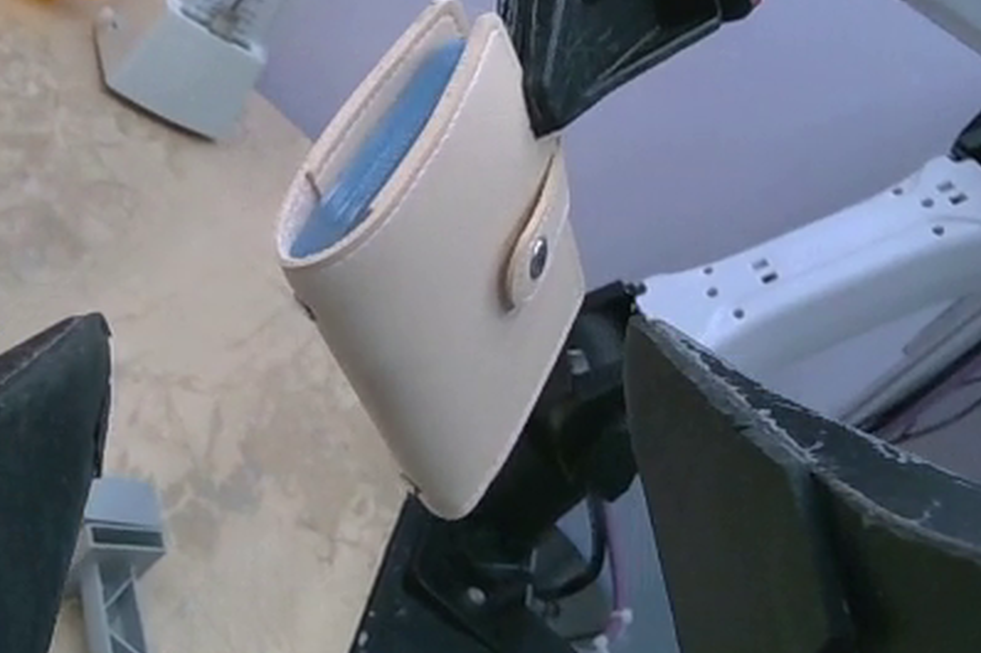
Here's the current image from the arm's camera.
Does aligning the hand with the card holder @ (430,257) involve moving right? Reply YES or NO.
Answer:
YES
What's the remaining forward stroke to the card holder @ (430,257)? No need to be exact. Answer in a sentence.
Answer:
Depth-wise, along the approach, the card holder @ (430,257) lies in front of the fingers by 3 centimetres.
